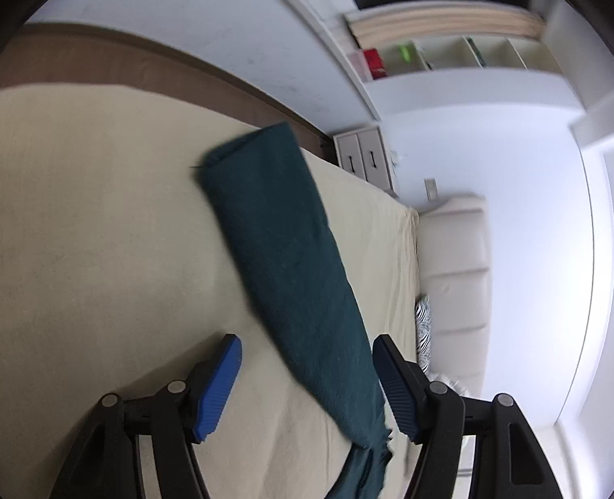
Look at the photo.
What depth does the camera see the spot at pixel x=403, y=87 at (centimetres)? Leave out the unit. 171.6
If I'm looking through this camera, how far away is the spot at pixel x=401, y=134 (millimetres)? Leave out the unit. 1890
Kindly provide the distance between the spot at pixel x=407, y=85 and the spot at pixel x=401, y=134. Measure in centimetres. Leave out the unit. 47.5
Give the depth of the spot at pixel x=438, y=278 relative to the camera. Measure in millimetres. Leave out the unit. 1668
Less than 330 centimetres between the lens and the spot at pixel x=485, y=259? Yes.
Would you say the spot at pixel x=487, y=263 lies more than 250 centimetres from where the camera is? No.
